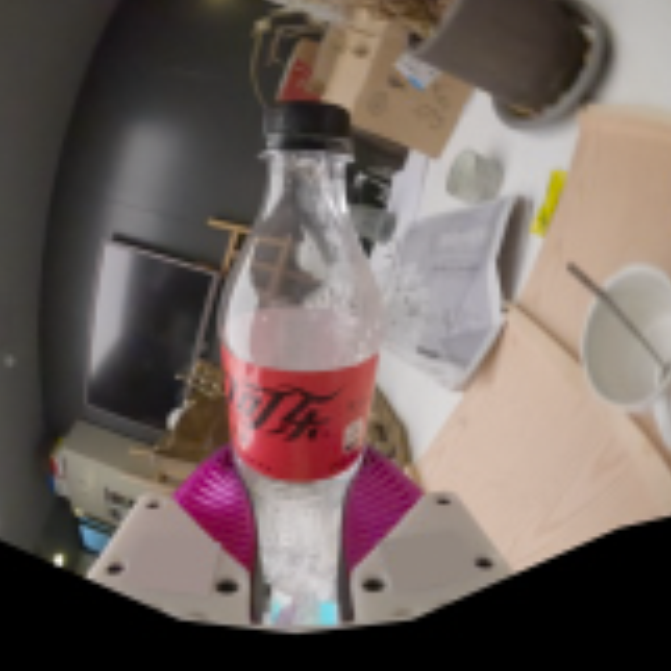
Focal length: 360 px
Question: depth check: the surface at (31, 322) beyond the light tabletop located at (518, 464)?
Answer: Yes.

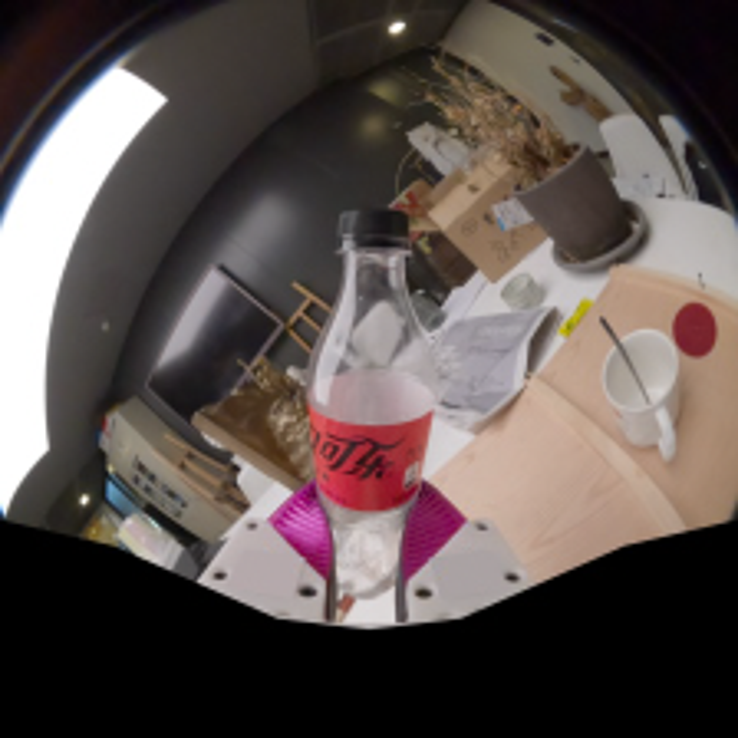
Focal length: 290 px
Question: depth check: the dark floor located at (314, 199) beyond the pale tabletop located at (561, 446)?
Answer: Yes.

